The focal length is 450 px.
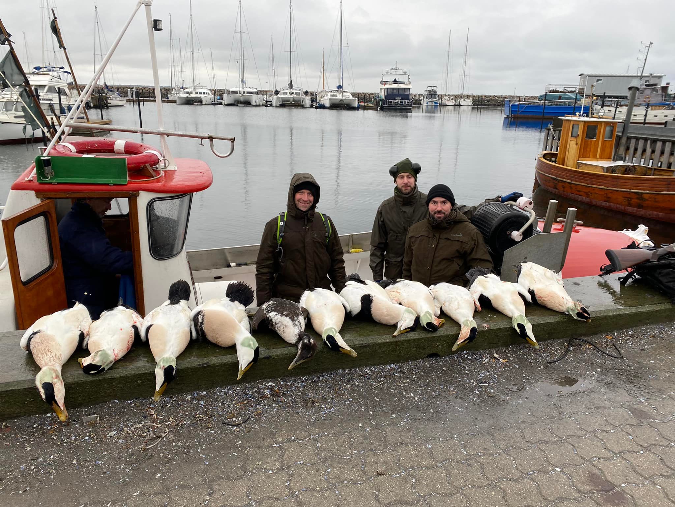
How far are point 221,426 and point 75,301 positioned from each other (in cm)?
230

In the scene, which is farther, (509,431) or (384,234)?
(384,234)

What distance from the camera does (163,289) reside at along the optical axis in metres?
4.52

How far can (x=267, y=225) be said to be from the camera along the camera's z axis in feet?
13.9

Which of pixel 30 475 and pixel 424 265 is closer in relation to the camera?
pixel 30 475

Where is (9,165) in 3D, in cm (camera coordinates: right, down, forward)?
(-1897, -508, 2598)

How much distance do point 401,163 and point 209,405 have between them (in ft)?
11.2

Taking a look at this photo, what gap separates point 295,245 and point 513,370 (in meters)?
2.20

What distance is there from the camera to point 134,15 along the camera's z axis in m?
4.62

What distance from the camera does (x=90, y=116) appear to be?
58.7 meters

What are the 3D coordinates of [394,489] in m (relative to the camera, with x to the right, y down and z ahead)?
(0.33, 1.34, 2.56)

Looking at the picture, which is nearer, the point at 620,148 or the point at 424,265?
the point at 424,265

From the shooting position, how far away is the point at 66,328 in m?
3.11

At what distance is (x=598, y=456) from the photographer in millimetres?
2820

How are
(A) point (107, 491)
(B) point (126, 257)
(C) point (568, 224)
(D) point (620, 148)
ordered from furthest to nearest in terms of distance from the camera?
(D) point (620, 148), (C) point (568, 224), (B) point (126, 257), (A) point (107, 491)

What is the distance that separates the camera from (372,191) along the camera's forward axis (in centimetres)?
2247

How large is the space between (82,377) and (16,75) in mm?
5277

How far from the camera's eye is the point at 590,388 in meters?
3.49

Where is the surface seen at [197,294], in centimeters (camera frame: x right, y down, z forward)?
(-184, 53, 589)

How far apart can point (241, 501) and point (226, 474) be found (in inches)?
8.7

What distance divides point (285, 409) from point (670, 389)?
2.97m

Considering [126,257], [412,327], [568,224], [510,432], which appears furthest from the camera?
[568,224]

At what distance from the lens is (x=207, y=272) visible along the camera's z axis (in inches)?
306
